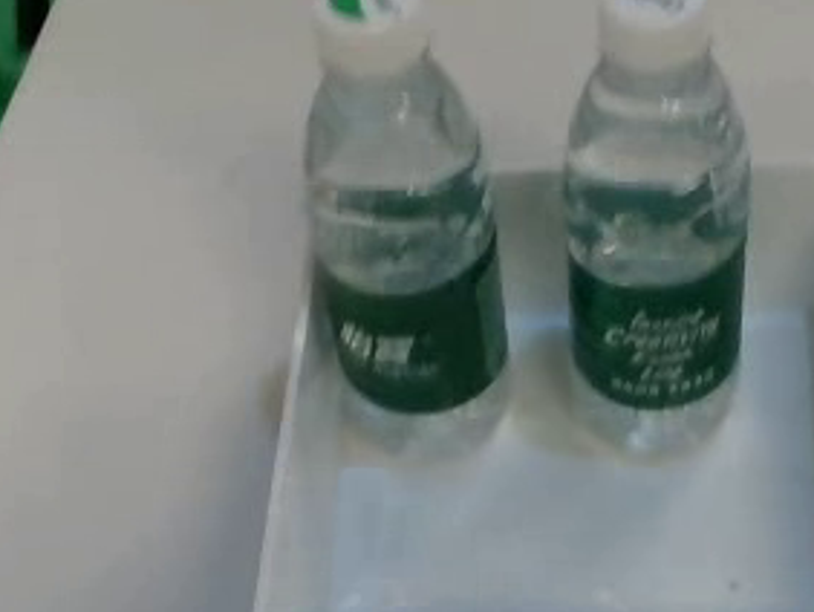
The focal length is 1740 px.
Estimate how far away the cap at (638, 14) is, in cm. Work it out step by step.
Real span: about 2.9 cm
Opposite edges: (601, 14), (705, 14)
Apparent span = 705 - 601 = 104 px
Distance = focal length * real span / apparent span = 1740 * 2.9 / 104 = 48.5 cm
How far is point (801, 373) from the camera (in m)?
0.652
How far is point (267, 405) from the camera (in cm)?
66.1
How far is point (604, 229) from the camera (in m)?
0.545
